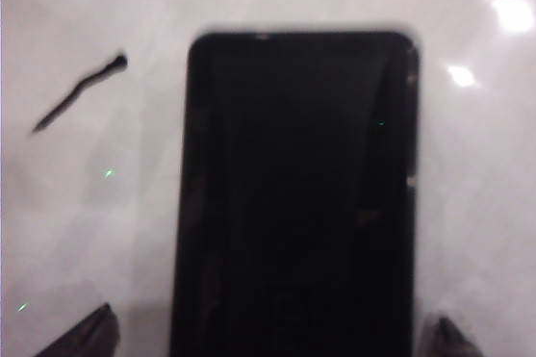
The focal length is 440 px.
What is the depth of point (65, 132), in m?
0.132
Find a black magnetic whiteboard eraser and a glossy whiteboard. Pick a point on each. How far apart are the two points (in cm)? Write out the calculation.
Black magnetic whiteboard eraser: pixel (293, 209), depth ≈ 10.7 cm
Glossy whiteboard: pixel (520, 190), depth ≈ 10.7 cm
Gap in the image plane ≈ 5.5 cm
Depth gap = 10.7 - 10.7 = 0.0 cm
Total distance = √(gap in the image plane² + depth gap²) = √(5.5² + 0.0²) = 5.5 cm
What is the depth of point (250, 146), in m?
0.110
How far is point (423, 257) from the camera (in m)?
0.110
